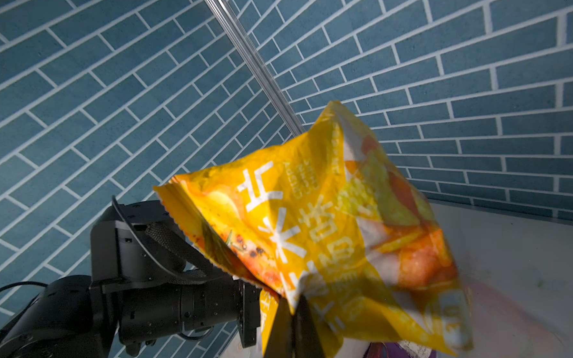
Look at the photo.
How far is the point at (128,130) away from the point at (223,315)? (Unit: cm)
46.0 centimeters
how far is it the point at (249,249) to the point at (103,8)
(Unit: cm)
63.0 centimeters
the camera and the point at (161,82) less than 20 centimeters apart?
no
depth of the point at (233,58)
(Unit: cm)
62.3 centimeters
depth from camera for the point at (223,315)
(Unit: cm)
22.7 centimeters
